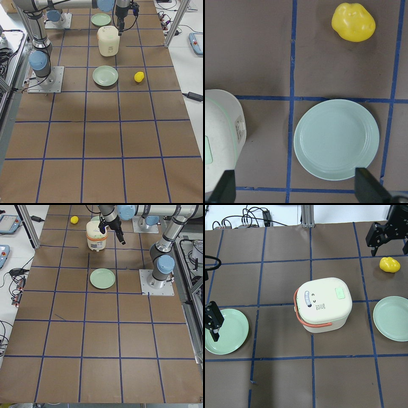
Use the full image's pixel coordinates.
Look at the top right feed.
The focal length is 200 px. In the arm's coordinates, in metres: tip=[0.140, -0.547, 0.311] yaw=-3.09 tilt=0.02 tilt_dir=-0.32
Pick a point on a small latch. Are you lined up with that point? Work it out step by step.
Small latch: at (240, 127)
Where the gripper would land: (286, 111)
Gap right in the image ≈ -0.095 m
Gap up in the image ≈ -0.018 m
Image right, in the arm's axes = (cos(yaw), sin(yaw)) = (cos(-3.09), sin(-3.09)) = (-0.999, -0.052)
Image up, in the arm's axes = (-sin(yaw), cos(yaw)) = (0.052, -0.999)
Move = gap right × image right + gap up × image up = -0.095 × (-0.999, -0.052) + (-0.018) × (0.052, -0.999) = (0.094, 0.023) m
New position = tip + move = (0.140, -0.547) + (0.094, 0.023) = (0.234, -0.524) m
Length of the move = √(0.094² + 0.023²) = 0.097 m
Lined up (within 0.02 m)? 0.097 ≥ 0.02, so no
